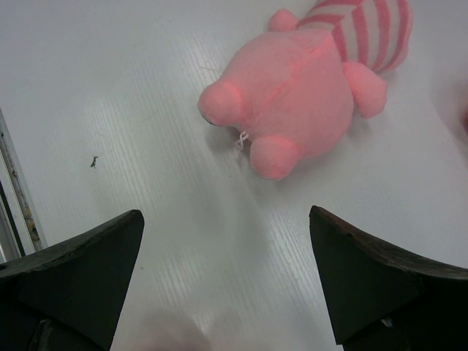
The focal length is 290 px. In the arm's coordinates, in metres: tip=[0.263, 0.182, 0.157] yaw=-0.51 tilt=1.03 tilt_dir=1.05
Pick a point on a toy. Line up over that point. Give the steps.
Toy: pixel (289, 89)
Spot straight below the gripper: (228, 219)
Gap right in the image ≈ 0.048 m
Gap up in the image ≈ 0.093 m
Image right, in the arm's axes = (cos(yaw), sin(yaw)) = (cos(-0.51), sin(-0.51)) = (0.873, -0.488)
Image up, in the arm's axes = (-sin(yaw), cos(yaw)) = (0.488, 0.873)
Move = gap right · image right + gap up · image up = 0.048 · (0.873, -0.488) + 0.093 · (0.488, 0.873) = (0.087, 0.058) m
Goal = tip + move = (0.263, 0.182) + (0.087, 0.058) = (0.350, 0.240) m
Length of the move = √(0.087² + 0.058²) = 0.105 m
Lined up before the move (within 0.02 m)? 0.105 ≥ 0.02, so no
